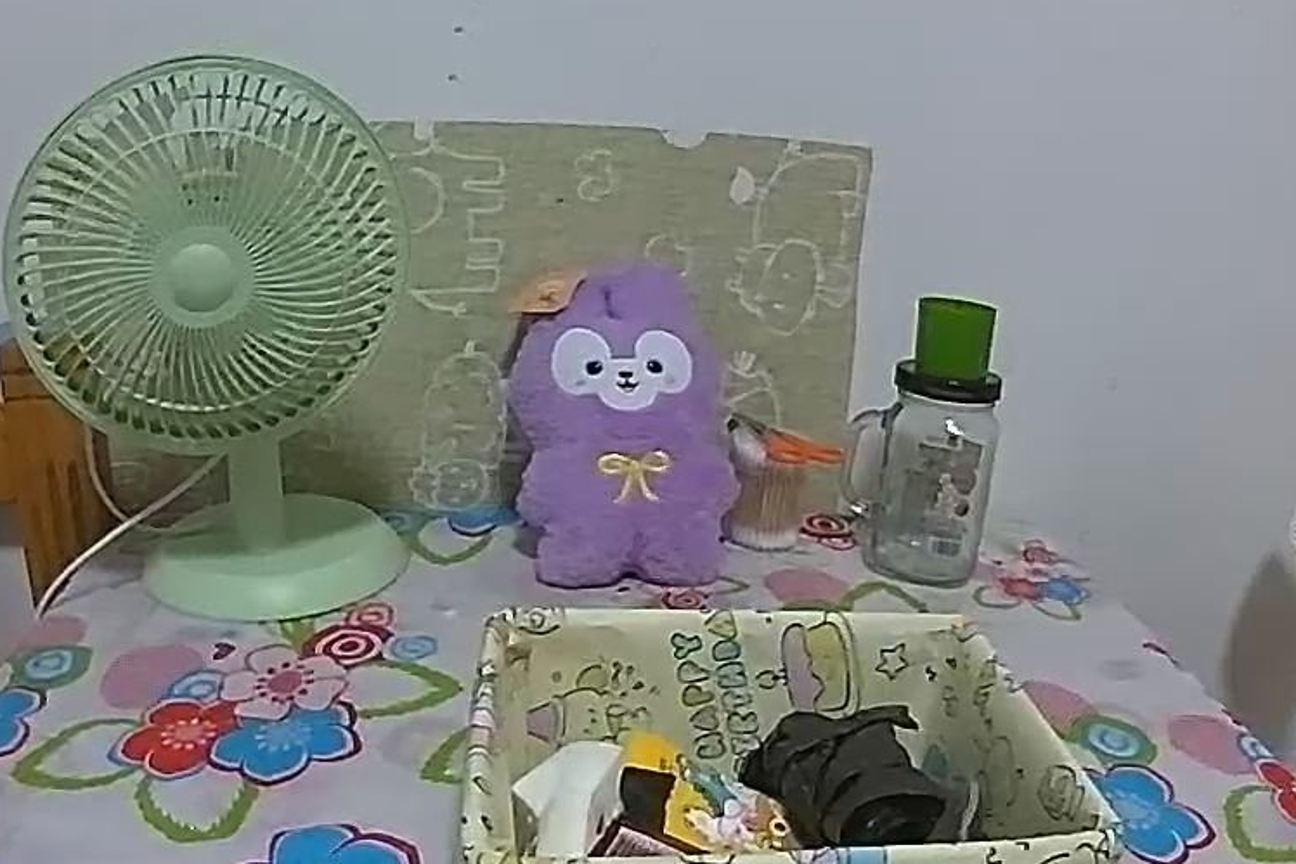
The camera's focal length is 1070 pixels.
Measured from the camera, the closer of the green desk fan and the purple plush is the green desk fan.
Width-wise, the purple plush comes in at 5.0 in.
